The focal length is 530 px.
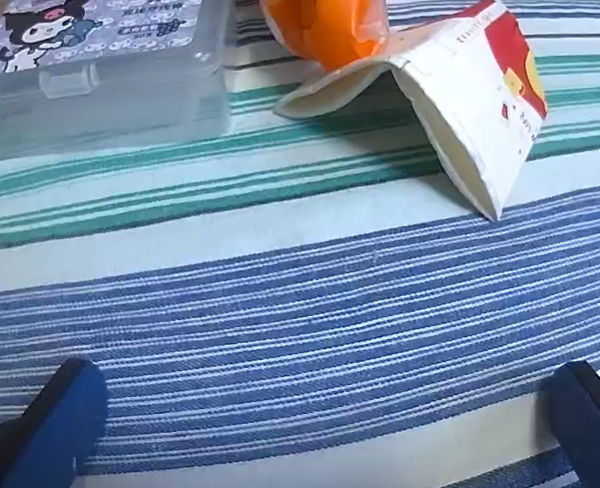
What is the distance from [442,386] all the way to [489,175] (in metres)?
0.06

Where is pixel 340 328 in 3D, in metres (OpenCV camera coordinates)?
(0.009, 0.020, 0.122)

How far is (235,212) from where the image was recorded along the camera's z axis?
0.465ft

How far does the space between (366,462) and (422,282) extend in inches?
1.83

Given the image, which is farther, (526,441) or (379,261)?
(379,261)

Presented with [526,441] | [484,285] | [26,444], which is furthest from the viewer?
[484,285]

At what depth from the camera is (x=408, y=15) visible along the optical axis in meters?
0.19

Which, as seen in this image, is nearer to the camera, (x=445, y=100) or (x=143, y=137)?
(x=445, y=100)

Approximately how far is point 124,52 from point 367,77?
0.219ft

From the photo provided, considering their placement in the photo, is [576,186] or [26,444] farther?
[576,186]

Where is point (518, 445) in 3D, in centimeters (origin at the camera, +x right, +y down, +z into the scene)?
(4.8, 4.5, 10.4)

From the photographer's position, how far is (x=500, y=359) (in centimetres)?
11.6

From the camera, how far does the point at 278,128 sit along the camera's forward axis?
0.16 metres

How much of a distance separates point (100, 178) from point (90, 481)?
0.09m

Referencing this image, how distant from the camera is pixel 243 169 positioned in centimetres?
14.9

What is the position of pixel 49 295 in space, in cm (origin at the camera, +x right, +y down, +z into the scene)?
(-6.7, 1.4, 12.9)

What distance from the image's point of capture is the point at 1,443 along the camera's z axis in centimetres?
7.6

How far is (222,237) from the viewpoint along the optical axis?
0.14 m

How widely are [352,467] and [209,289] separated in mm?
55

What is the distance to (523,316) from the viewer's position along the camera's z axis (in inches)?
4.78

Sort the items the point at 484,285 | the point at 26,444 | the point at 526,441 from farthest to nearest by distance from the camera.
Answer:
1. the point at 484,285
2. the point at 526,441
3. the point at 26,444

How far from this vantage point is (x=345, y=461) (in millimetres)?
105

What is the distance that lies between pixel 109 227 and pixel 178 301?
3.2cm
